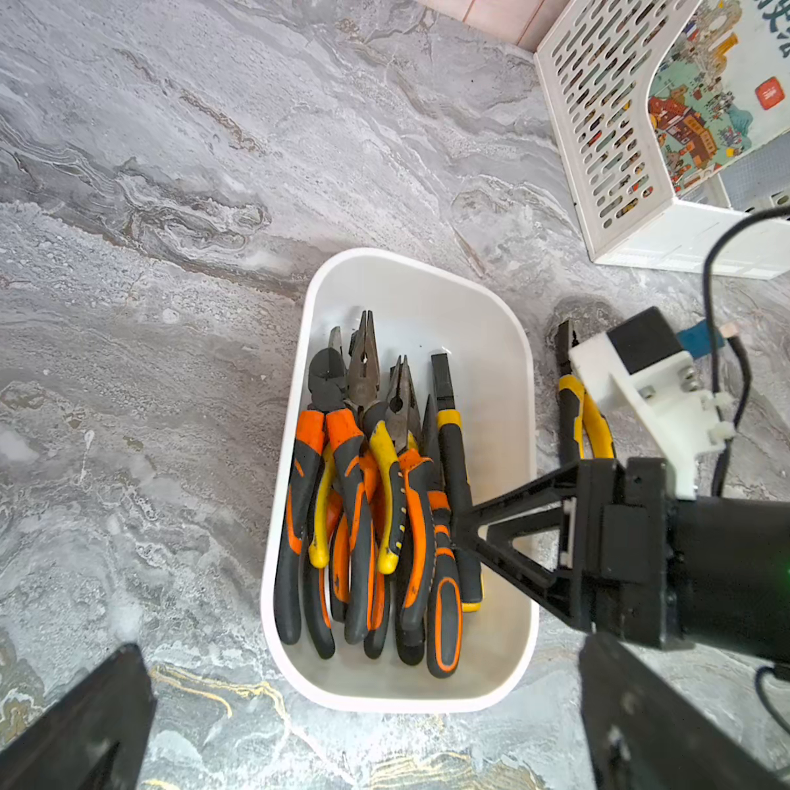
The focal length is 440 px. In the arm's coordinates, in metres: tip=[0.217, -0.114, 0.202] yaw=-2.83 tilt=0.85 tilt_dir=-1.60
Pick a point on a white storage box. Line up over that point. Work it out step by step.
White storage box: pixel (435, 311)
Spot straight below the gripper: (271, 604)
Error right in the image ≈ 0.107 m
Error up in the image ≈ 0.173 m
Image right, in the arm's axes = (cos(yaw), sin(yaw)) = (cos(-2.83), sin(-2.83)) = (-0.952, -0.307)
Image up, in the arm's axes = (-sin(yaw), cos(yaw)) = (0.307, -0.952)
Move = error right * image right + error up * image up = 0.107 * (-0.952, -0.307) + 0.173 * (0.307, -0.952) = (-0.049, -0.198) m
New position = tip + move = (0.217, -0.114) + (-0.049, -0.198) = (0.168, -0.312) m
Distance to move = sqrt((-0.049)^2 + (-0.198)^2) = 0.204 m
Lined up already (within 0.02 m)? 0.204 >= 0.02, so no
